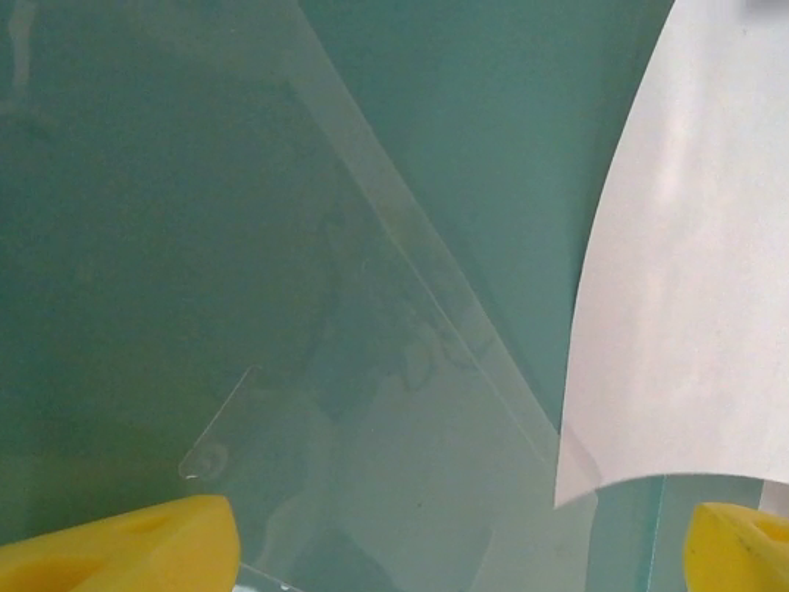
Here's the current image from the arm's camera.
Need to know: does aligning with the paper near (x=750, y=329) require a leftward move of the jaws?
No
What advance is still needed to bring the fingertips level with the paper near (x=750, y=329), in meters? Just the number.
0.148
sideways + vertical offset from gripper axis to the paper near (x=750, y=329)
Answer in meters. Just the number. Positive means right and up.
0.120, -0.039
